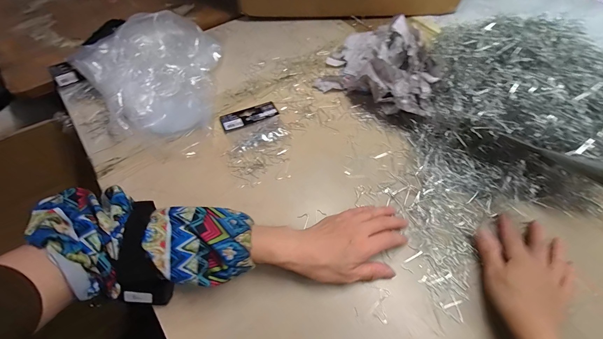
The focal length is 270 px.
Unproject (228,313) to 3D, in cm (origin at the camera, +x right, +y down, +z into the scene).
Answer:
(-8.5, 16.9, 31.9)

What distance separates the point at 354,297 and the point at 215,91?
41.6 cm

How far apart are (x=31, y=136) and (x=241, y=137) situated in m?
0.38

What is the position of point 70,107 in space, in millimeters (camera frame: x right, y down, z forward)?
(-410, -111, 483)

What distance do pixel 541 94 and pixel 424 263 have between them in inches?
9.80

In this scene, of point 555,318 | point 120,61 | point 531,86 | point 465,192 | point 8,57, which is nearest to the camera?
point 555,318

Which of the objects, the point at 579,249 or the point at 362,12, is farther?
the point at 362,12

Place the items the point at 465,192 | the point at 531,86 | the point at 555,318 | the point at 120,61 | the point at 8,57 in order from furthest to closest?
the point at 8,57 > the point at 120,61 > the point at 465,192 > the point at 531,86 > the point at 555,318

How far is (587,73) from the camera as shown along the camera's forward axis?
1.052 ft

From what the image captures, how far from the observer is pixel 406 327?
311 mm

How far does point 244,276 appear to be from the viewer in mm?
336

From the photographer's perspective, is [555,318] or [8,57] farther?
[8,57]

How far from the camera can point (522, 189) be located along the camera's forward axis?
15.05 inches

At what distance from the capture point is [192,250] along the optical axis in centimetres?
27.6

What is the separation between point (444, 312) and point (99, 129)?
0.58 m

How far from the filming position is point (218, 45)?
1.873 feet

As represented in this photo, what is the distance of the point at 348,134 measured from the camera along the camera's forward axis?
467 millimetres

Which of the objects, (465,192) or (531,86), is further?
(465,192)

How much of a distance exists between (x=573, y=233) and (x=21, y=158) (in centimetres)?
88.8

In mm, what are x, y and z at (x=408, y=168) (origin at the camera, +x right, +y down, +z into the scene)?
(165, -1, 422)

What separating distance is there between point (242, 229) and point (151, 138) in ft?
0.91

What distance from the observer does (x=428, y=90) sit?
424 millimetres

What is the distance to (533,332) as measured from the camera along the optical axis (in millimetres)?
263
